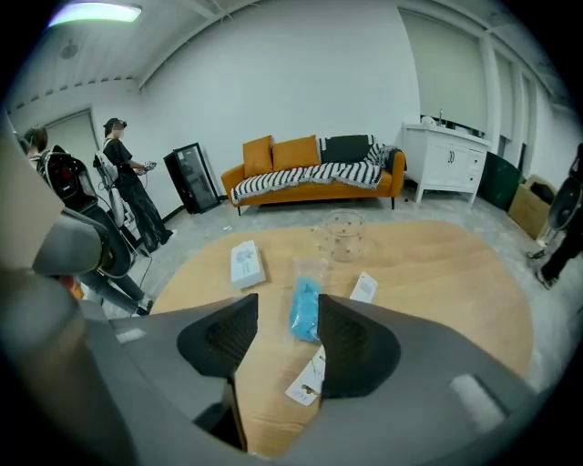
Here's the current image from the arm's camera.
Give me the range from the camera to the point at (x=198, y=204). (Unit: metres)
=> 2.04m
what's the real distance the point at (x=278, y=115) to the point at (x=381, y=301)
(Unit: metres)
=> 1.93m
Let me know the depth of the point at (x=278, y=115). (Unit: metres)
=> 1.38m
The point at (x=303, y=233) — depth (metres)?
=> 0.41m
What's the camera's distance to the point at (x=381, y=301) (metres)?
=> 0.21m
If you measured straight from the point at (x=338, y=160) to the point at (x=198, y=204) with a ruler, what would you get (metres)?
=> 2.18m
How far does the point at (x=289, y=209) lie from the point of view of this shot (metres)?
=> 1.54m
